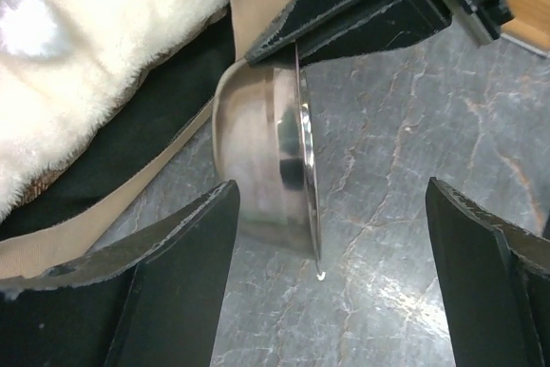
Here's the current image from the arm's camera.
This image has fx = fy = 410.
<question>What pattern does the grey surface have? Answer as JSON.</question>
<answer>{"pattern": "marble-like veins"}</answer>
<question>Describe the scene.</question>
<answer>A shiny metal bowl-like object is tilted on its side above a grey, veined surface, with a black gripper-like part touching its top edge. Fluffy cream material and a beige strip fill the left side. Two dark fingers, likely the camera's own gripper, stick up from the bottom edge.</answer>
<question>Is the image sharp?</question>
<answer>No, it looks somewhat soft, with slight blur on the metal object.</answer>
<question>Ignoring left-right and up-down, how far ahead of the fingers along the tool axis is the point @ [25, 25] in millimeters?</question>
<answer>About 129 millimeters</answer>
